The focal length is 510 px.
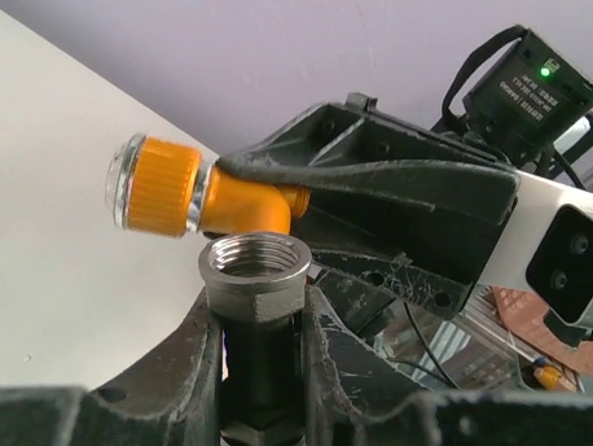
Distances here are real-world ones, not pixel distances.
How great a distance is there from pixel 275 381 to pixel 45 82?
0.689m

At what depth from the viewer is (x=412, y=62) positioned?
71.5cm

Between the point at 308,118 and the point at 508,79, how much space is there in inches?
4.67

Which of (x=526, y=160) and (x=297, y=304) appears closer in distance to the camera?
(x=297, y=304)

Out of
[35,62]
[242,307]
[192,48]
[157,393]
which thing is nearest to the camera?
[157,393]

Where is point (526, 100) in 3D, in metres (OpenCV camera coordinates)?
(0.124, -0.066, 0.280)

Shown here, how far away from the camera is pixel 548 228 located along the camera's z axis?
233mm

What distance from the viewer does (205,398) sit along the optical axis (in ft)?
0.266

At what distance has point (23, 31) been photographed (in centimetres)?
72.4

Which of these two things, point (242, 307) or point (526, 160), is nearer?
point (242, 307)

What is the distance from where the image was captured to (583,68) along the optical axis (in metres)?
0.678

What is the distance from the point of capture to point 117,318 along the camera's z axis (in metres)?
0.492

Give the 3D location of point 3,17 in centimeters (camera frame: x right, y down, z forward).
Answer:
(-42.9, -30.0, 71.8)

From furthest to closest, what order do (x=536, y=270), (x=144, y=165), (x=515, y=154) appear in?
(x=515, y=154)
(x=536, y=270)
(x=144, y=165)

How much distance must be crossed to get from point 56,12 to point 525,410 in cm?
90.0

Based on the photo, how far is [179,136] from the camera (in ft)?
2.507

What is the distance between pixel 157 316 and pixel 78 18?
0.522 metres

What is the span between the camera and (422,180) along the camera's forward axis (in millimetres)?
218

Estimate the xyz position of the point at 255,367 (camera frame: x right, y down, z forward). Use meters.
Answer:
(-0.010, 0.034, 0.118)

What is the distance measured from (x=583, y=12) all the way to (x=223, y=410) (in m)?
0.711

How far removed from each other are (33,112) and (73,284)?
0.868 ft

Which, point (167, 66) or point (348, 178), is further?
point (167, 66)

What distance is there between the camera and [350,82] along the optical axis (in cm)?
74.4
